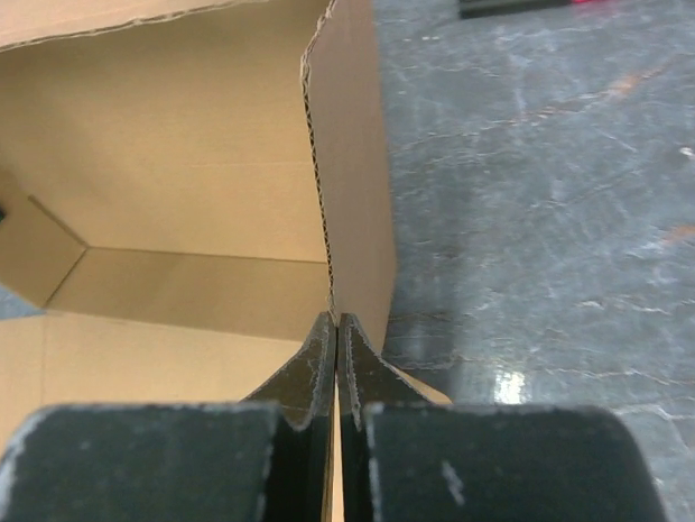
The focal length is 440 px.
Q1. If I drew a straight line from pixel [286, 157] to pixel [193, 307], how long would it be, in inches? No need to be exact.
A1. 5 in

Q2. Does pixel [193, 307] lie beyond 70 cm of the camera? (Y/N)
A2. N

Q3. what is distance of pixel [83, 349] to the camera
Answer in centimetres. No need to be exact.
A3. 31 cm

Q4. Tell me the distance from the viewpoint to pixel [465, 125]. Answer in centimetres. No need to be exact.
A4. 30 cm

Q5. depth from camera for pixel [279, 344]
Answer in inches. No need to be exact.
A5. 11 in

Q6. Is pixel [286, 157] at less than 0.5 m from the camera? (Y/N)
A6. Y

